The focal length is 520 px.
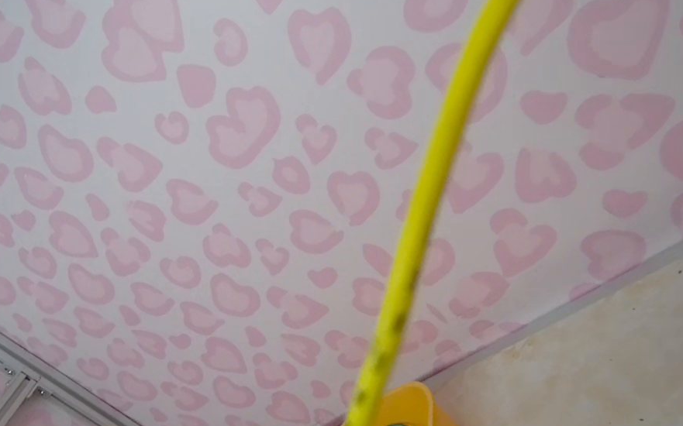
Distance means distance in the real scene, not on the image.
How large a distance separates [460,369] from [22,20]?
24.04 inches

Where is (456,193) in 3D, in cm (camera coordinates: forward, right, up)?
(54.8, 11.6, 1.6)

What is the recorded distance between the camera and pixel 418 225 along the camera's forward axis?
62mm

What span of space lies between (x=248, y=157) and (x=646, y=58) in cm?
37.6

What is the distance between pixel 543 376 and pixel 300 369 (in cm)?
34.3

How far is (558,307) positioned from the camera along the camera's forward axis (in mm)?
591

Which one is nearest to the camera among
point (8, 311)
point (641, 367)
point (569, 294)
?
point (641, 367)

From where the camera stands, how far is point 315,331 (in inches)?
27.19

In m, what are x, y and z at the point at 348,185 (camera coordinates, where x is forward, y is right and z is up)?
(0.568, 0.006, 0.025)

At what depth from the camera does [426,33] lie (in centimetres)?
47.6

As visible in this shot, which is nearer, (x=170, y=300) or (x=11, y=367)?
(x=170, y=300)

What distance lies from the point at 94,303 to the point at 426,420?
0.505 metres

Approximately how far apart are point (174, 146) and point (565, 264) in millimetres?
444

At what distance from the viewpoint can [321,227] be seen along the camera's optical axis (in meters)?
0.603

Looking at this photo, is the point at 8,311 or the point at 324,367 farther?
the point at 8,311

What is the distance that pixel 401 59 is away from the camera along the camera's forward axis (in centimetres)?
49.0

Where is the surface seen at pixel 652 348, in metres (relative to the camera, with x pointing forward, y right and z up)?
(0.455, 0.265, -0.111)

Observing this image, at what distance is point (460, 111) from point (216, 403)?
33.16 inches

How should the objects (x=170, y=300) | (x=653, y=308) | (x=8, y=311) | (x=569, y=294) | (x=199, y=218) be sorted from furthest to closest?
(x=8, y=311)
(x=170, y=300)
(x=199, y=218)
(x=569, y=294)
(x=653, y=308)

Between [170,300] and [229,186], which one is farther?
[170,300]

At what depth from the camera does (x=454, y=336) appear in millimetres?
647

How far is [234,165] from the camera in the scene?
1.909 ft

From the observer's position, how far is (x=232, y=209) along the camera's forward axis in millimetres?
614
